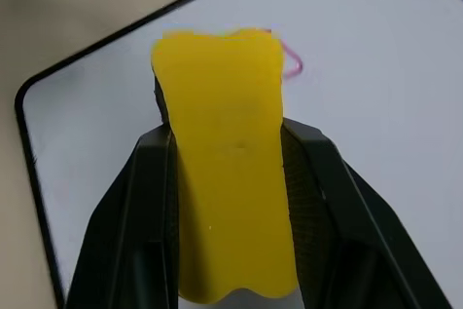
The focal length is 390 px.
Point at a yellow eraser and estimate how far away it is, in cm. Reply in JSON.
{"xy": [220, 82], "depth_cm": 10.0}
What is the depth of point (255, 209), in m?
0.09
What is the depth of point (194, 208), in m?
0.09
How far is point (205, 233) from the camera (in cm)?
8.8
